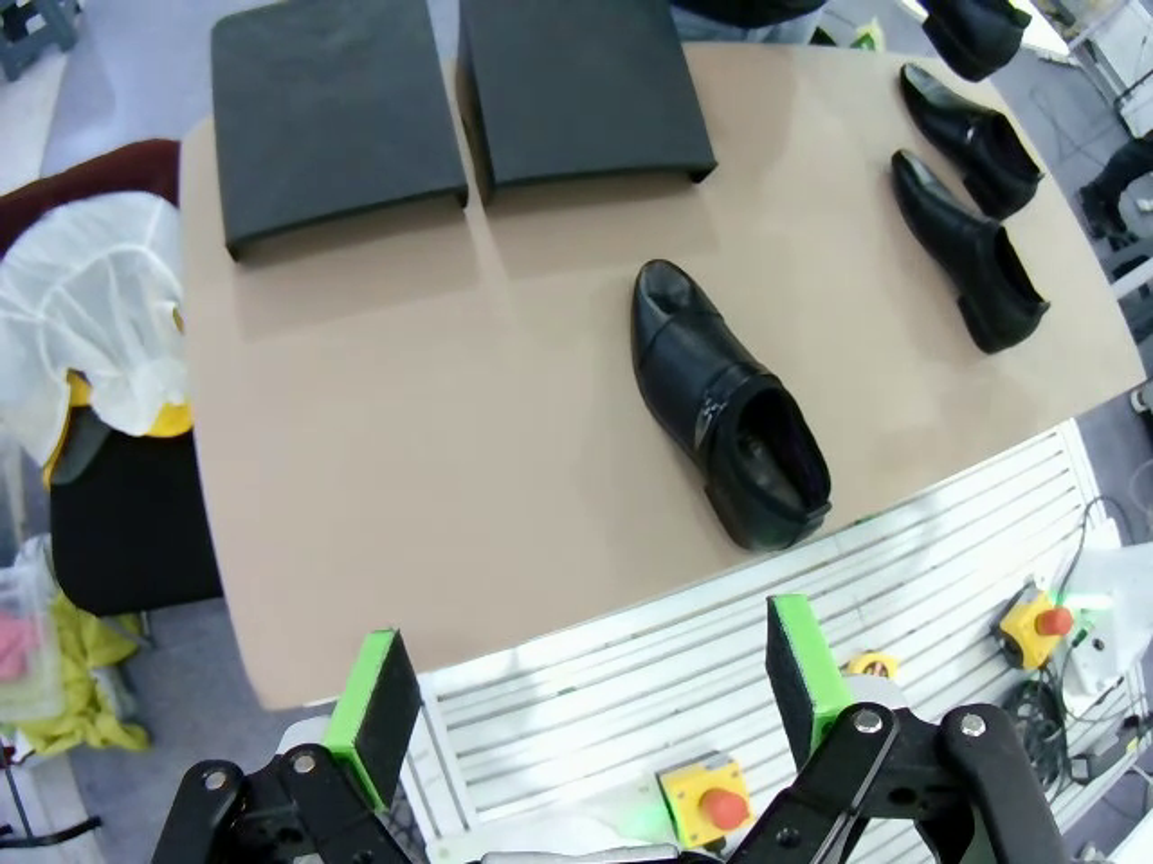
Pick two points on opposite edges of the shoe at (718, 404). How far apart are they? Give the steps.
True size ≈ 9.4 cm
Endpoints: (672, 434), (769, 372)
Size in the image = √((769 − 672)² + (434 − 372)²) = 115 px
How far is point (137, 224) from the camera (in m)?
0.71
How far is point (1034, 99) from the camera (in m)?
2.52
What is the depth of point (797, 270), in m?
0.64
